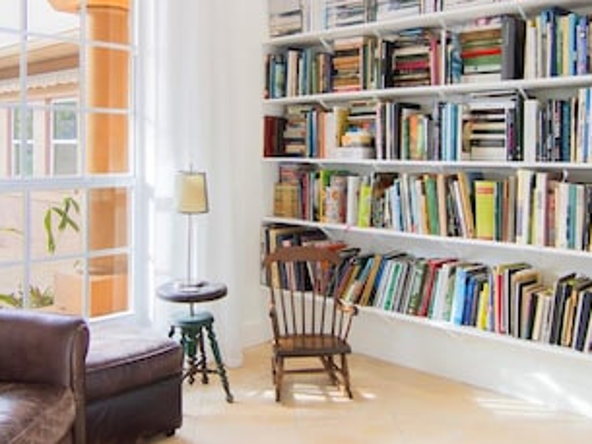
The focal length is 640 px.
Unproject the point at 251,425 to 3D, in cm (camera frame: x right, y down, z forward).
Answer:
(-20, 90, 296)

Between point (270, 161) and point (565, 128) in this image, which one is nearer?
point (565, 128)

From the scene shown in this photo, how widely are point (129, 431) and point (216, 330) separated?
3.68ft

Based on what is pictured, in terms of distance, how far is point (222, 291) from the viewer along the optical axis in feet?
10.7

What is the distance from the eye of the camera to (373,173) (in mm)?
3818

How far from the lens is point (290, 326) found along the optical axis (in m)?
4.20

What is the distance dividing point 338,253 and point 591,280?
1208 millimetres

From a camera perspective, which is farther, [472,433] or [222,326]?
[222,326]

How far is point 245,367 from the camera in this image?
3.73 metres

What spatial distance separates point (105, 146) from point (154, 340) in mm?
1184

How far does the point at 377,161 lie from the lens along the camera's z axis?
3.58 metres

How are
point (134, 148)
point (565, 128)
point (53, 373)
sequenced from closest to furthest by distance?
point (53, 373), point (565, 128), point (134, 148)

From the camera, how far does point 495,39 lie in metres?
3.13

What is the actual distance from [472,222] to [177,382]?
1.62 m

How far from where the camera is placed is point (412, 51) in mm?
3452

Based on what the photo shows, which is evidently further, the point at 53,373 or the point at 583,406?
the point at 583,406

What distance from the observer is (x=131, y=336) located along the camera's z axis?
2.88 m

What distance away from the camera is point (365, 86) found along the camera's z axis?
3.62m

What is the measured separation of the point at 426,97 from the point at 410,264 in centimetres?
93

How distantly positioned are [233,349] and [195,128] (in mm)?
1276

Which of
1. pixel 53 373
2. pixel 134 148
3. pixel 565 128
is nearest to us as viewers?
pixel 53 373

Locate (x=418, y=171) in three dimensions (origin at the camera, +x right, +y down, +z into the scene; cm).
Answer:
(68, -29, 363)

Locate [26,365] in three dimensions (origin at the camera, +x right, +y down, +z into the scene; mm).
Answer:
(-909, 479, 2168)
